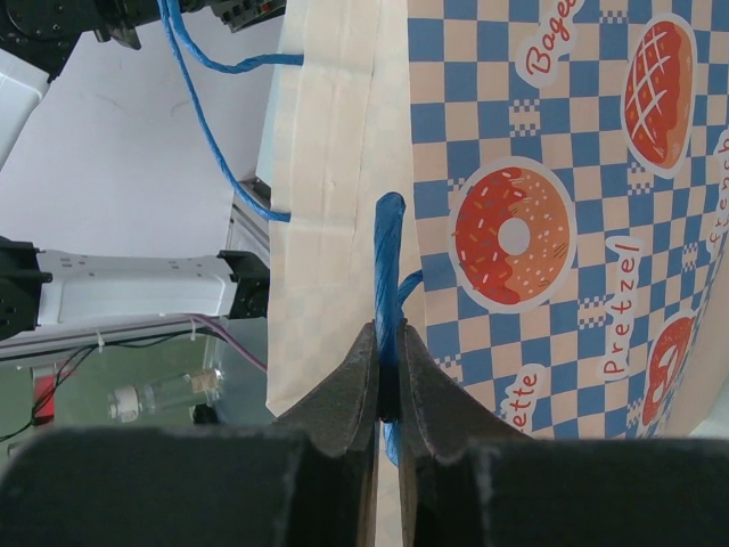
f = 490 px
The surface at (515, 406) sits eighteen centimetres from the camera.
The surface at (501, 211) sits seventeen centimetres from the camera.
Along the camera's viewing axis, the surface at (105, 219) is eighty-one centimetres out.
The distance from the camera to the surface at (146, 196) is eighty-three centimetres.
